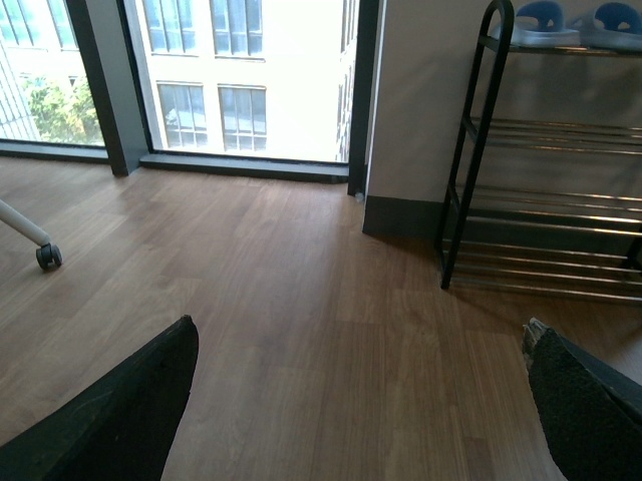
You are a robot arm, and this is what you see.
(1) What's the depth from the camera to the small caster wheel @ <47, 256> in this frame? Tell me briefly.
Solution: Somewhere near 0.933 meters.
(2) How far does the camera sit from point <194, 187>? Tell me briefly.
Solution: Approximately 1.316 meters.
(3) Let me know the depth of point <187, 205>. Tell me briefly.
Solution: Roughly 1.208 meters from the viewpoint.
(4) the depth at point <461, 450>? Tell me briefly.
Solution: About 0.583 meters from the camera.
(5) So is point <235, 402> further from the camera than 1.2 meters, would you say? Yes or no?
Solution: no
